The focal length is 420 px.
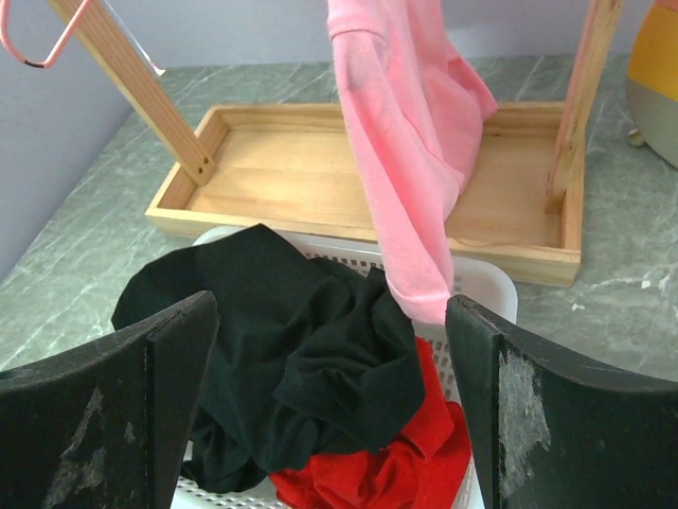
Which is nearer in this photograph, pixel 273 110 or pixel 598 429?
pixel 598 429

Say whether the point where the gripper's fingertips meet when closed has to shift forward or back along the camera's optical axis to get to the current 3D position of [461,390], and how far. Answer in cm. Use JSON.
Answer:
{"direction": "back", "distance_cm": 1.9}

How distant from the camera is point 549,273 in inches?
17.06

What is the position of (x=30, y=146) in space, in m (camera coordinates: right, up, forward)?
(-0.558, 0.184, 0.725)

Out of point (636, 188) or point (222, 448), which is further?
point (636, 188)

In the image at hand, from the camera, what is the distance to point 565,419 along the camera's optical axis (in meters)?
0.07

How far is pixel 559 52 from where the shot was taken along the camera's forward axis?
637 mm

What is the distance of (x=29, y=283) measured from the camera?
665 millimetres

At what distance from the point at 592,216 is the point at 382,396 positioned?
1.226ft

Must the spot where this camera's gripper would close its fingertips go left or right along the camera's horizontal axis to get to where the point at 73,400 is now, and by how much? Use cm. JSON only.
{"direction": "left", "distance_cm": 4.4}

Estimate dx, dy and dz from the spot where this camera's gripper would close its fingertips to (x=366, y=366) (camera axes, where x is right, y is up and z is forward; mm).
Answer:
(15, -57, 118)

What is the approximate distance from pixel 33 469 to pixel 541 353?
9.4 cm

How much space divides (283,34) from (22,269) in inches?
24.04

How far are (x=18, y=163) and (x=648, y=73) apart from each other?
0.93 m

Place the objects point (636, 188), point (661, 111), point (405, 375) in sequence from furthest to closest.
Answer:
point (636, 188), point (661, 111), point (405, 375)

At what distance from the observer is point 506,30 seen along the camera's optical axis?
2.082 feet

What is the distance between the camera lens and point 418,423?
0.30 meters

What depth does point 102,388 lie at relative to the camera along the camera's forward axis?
0.261 feet

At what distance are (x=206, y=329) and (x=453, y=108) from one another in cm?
45.3

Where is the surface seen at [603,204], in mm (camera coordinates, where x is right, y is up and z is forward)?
(304, 56, 490)

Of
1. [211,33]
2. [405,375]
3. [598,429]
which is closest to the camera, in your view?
[598,429]

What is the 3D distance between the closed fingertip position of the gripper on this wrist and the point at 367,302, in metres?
0.17

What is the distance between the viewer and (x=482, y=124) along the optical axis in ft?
1.80

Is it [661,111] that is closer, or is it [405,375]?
[405,375]

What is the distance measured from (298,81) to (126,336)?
0.76m

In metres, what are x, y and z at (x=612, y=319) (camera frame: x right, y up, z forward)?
(0.271, -0.069, 0.420)

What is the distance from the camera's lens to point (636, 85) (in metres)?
0.45
